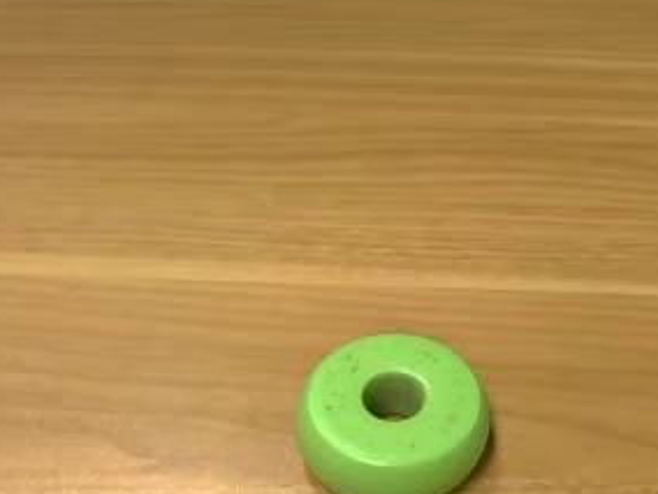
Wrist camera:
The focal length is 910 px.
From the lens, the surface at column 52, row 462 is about 25.5 centimetres away.
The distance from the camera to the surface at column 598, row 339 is 28.2 centimetres.
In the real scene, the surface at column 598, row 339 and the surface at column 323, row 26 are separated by 23.1 centimetres, point to point.
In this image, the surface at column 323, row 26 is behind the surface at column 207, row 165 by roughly 8.7 centimetres.
